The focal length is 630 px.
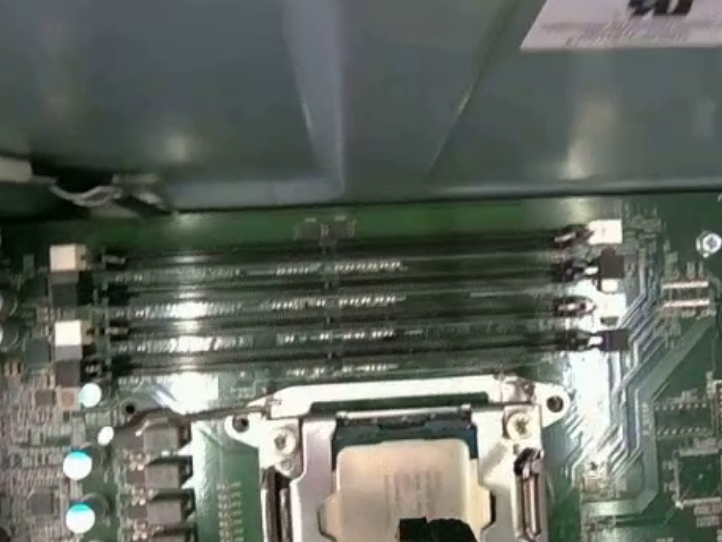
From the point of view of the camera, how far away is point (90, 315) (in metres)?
0.173

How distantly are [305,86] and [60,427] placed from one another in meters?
0.134

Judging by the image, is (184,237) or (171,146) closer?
(171,146)

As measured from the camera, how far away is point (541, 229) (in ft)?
0.618

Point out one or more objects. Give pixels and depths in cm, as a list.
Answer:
- lowered cpu cover [294, 478]: 18.0 cm

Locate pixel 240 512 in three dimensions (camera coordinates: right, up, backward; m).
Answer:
(-0.035, -0.071, -0.182)

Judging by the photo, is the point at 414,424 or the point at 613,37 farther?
the point at 414,424

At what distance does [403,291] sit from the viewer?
0.612 feet

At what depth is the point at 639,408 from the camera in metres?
0.186

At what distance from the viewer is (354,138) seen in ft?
0.431

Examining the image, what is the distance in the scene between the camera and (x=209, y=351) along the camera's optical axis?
185mm

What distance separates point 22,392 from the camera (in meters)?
0.184

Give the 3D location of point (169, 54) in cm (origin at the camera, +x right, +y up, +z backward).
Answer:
(-2.8, 3.2, -9.6)

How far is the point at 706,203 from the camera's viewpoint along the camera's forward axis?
0.192 m

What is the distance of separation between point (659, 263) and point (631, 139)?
0.065 meters

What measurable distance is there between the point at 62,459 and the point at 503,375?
0.131 m

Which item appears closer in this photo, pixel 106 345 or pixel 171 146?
pixel 171 146

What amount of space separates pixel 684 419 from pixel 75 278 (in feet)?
0.602
